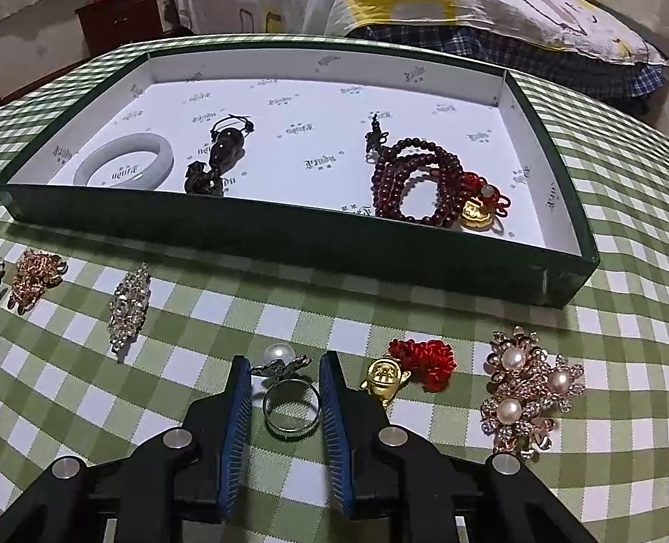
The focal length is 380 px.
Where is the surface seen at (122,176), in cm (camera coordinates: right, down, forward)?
(-13.3, -6.2, 20.4)

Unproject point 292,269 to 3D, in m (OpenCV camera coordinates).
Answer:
(-0.018, -0.001, 0.162)

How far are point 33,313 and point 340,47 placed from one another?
0.287 meters

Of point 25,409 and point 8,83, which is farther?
point 8,83

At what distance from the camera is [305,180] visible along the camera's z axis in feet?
0.652

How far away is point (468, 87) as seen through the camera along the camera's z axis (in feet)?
0.877

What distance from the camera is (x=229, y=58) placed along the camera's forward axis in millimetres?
282

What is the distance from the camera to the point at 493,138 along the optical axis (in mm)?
238

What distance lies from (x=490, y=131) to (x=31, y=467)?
33.0cm

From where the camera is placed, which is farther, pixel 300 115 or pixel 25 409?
pixel 300 115

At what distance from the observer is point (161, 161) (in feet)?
0.651

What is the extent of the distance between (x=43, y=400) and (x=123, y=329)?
0.165ft

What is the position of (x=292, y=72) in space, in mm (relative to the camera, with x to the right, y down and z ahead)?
(-32, -170, 286)

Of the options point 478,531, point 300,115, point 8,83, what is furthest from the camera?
point 8,83

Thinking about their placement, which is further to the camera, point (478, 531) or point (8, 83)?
point (8, 83)

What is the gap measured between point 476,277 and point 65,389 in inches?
6.91

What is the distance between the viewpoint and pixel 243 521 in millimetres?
97

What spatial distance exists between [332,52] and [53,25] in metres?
2.451

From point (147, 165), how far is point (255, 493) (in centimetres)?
20.0

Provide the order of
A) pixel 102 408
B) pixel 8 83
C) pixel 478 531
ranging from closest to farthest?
1. pixel 478 531
2. pixel 102 408
3. pixel 8 83

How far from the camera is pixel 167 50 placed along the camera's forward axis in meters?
0.279

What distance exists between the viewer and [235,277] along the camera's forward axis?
15.8 centimetres

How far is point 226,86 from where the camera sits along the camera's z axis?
0.930 ft
